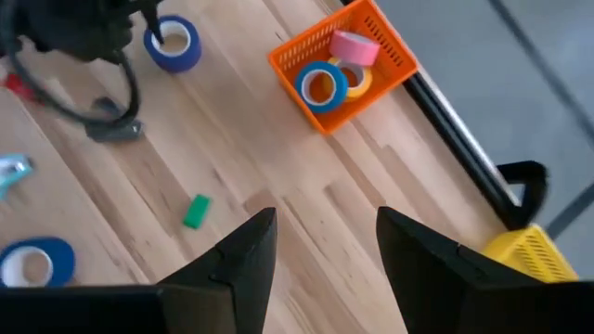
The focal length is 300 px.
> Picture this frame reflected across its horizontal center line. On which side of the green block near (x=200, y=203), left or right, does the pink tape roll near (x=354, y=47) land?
right
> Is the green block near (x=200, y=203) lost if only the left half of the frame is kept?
no
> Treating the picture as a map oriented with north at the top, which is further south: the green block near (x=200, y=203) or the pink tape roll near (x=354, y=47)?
the green block
